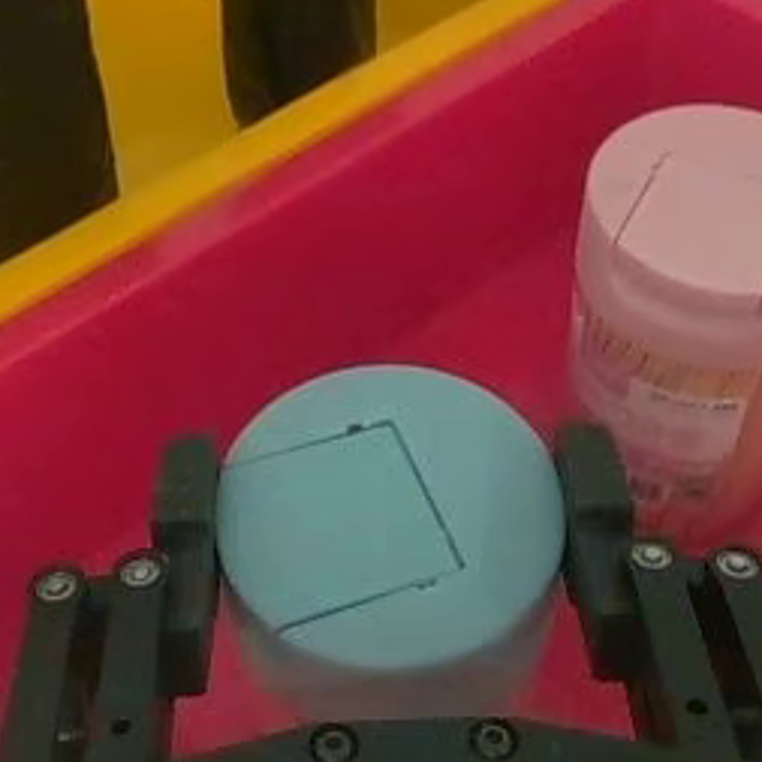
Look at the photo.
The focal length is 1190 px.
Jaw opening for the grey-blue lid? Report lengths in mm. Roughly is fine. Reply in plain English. It's about 44 mm across.
